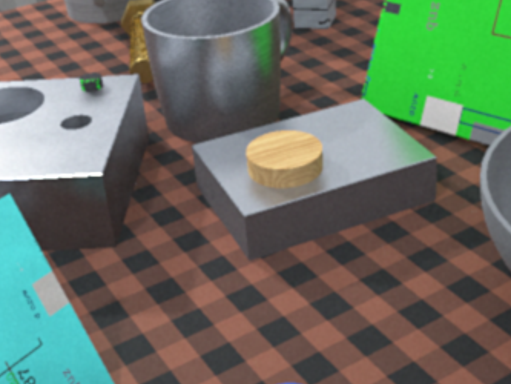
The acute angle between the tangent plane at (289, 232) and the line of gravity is 0 deg.
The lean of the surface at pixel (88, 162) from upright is 90 deg.
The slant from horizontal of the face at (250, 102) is 85 deg.
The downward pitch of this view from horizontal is 32 deg.
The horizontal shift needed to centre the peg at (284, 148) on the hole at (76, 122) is 5 inches.
